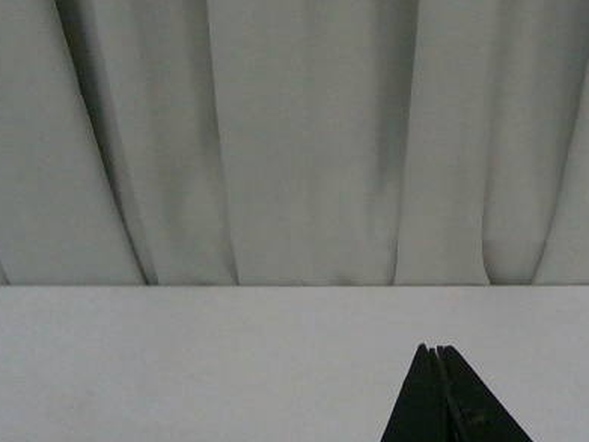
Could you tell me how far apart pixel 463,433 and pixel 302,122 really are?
About 38 cm.
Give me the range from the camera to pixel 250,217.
About 50 cm.
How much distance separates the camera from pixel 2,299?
About 58 cm.
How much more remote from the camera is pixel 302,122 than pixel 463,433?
About 37 cm.
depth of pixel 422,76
About 40 cm.
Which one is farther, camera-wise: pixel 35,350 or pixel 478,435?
Pixel 35,350.
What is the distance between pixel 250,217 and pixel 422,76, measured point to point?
About 19 cm.
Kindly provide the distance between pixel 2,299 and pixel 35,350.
About 9 cm.
